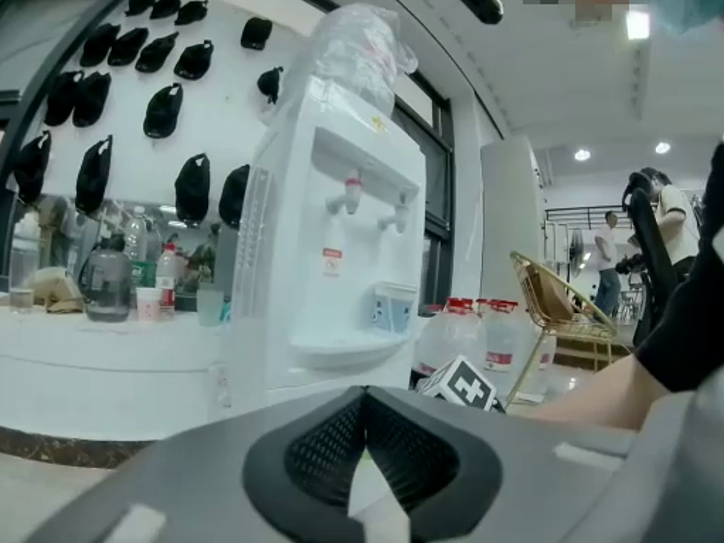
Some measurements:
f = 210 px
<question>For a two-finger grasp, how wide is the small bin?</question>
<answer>0.060 meters</answer>
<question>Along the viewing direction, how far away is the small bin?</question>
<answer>0.324 meters</answer>
